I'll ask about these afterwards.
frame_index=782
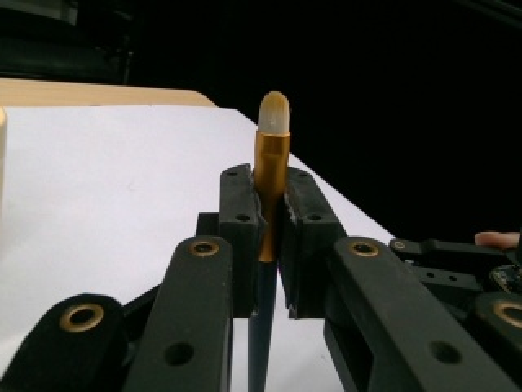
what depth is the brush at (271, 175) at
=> 9.9 cm
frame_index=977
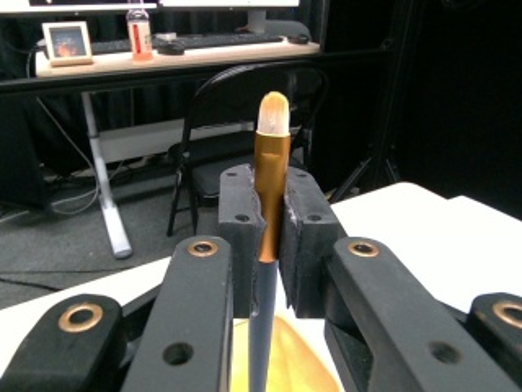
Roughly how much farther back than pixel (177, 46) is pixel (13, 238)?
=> 27.8 cm
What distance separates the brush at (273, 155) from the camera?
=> 9.6 cm
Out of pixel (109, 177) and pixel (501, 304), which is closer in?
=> pixel (501, 304)
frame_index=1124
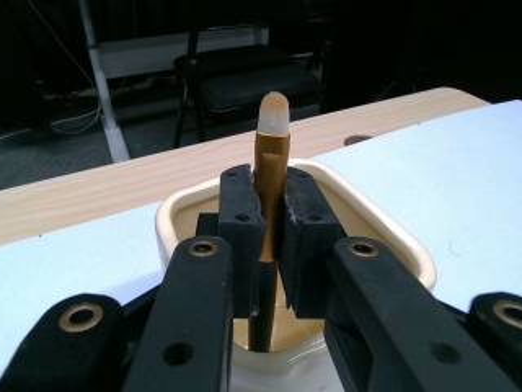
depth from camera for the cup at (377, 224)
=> 13.7 cm
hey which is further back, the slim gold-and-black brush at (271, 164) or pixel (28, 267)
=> pixel (28, 267)
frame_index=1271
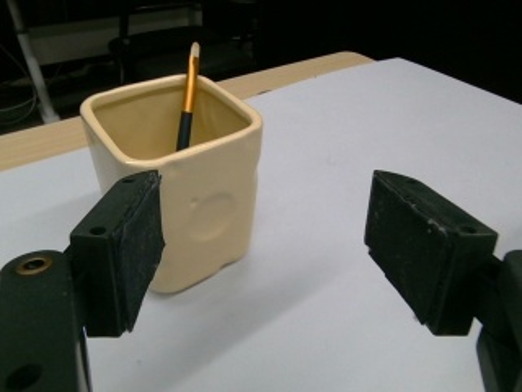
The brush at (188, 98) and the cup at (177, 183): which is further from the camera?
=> the brush
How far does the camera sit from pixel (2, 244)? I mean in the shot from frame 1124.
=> 27.8 cm
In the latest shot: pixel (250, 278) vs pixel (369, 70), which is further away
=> pixel (369, 70)
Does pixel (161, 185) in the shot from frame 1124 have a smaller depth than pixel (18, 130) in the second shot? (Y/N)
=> Y
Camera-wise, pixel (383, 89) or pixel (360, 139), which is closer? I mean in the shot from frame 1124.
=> pixel (360, 139)
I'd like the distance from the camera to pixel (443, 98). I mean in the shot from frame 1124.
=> 53.2 cm
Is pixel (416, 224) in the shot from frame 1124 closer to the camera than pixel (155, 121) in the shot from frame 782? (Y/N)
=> Y
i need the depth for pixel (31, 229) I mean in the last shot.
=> 26.1 cm
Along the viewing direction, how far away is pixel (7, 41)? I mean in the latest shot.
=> 145.7 cm
